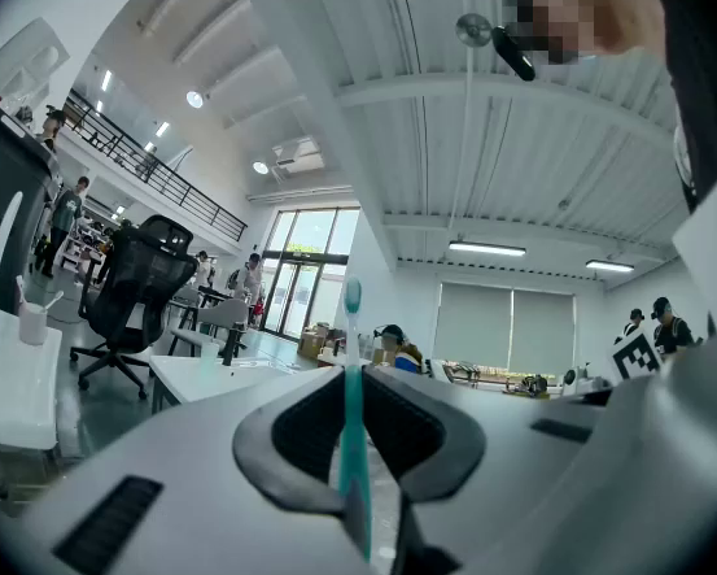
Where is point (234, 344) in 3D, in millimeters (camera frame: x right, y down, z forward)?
(-588, 282, 828)

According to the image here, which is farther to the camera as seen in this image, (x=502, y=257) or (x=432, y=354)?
(x=432, y=354)

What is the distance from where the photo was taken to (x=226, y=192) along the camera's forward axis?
5.167 m

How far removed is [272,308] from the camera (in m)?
5.509

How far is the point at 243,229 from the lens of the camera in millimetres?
6117

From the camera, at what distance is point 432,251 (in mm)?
3837

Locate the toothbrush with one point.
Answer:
(352,369)

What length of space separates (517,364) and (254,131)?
9.074 m

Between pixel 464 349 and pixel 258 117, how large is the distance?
7.784 meters

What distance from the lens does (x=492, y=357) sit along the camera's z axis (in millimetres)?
3844

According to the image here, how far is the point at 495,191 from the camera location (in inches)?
74.17

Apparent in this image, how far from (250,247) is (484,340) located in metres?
7.010

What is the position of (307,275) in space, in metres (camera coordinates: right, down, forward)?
(-1.456, -0.328, 5.524)

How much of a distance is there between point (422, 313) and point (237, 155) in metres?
7.208

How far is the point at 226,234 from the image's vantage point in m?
5.517

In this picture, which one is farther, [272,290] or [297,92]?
[272,290]

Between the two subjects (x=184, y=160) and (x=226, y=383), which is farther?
(x=184, y=160)

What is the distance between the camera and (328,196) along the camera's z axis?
5388 mm
